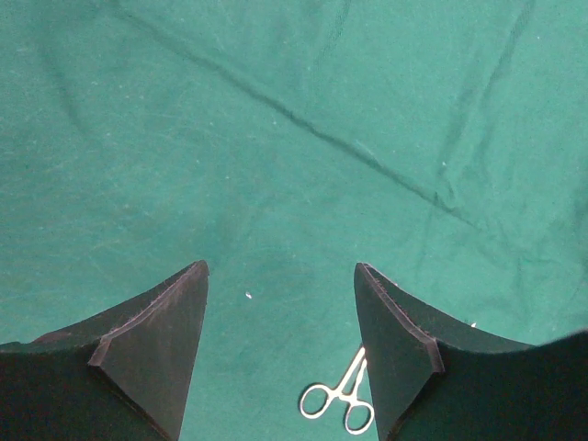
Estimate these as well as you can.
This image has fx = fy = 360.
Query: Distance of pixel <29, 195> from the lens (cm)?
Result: 23.0 centimetres
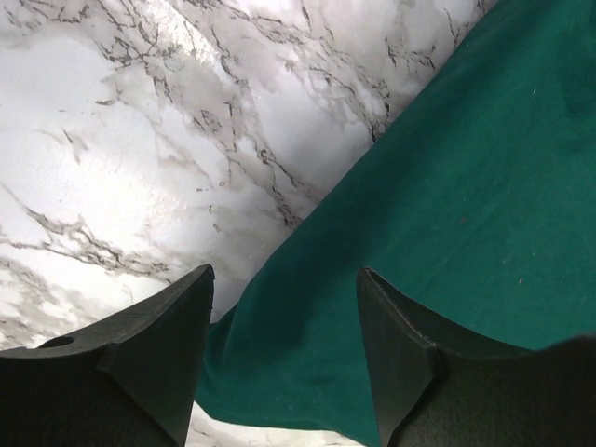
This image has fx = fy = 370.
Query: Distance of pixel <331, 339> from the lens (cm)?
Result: 18.2 centimetres
